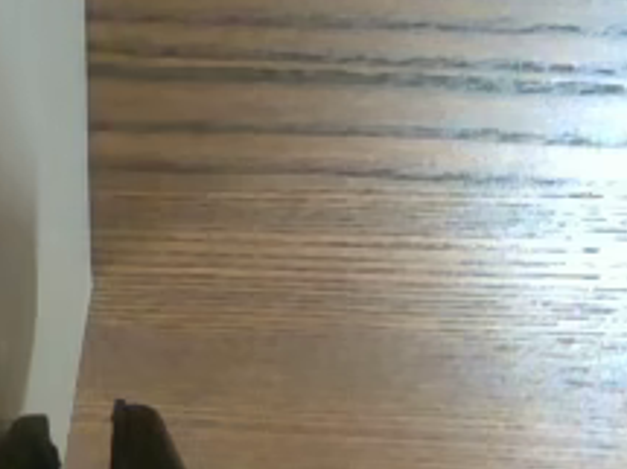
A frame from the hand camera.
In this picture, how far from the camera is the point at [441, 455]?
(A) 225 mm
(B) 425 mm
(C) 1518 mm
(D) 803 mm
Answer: A
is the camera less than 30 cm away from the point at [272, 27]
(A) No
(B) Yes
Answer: B
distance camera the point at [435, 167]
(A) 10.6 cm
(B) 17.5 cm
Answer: B
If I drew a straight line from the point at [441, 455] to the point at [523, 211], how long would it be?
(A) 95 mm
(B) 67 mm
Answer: B
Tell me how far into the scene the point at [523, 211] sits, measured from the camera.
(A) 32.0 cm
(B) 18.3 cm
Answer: B
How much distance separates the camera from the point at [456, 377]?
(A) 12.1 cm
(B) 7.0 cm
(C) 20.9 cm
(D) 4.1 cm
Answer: C
